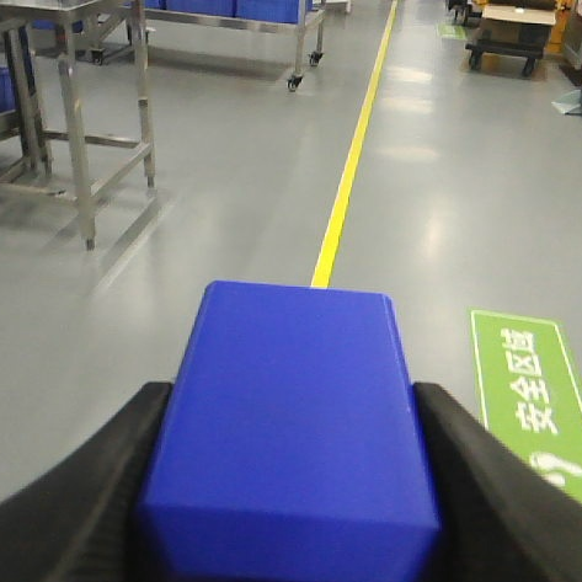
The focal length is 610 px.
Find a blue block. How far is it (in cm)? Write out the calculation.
Position in the image: (288, 480)
Opposite edges: (163, 430), (424, 450)
Span in pixels = sqrt((424 - 163)^2 + (450 - 430)^2) = 262 px
Real span: about 4.5 cm
Depth = focal length * real span / span in pixels = 610 * 4.5 / 262 = 10.5 cm
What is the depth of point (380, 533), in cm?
8.8
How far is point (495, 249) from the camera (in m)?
2.310
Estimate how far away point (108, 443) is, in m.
0.094
